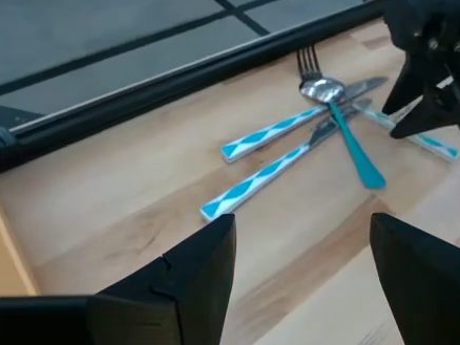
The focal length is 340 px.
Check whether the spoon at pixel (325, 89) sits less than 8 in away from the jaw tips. no
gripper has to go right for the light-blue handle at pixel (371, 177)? yes
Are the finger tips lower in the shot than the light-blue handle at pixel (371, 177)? yes
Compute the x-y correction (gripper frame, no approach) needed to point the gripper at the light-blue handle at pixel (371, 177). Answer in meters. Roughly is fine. right: 0.08 m, down: 0.06 m
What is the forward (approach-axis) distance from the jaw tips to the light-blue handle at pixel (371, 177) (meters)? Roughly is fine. about 0.19 m
